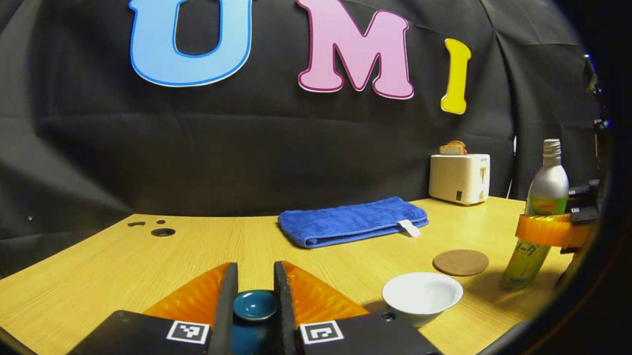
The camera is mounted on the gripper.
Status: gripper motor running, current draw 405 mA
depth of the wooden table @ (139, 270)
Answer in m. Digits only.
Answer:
0.251
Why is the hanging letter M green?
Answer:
The letter M is pink, not green.
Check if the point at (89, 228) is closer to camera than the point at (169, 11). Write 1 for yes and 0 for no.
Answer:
0
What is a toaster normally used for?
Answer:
Browning slices of bread
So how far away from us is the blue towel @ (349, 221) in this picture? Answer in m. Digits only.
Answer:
0.518
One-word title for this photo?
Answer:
Tabletop
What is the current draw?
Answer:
405 mA
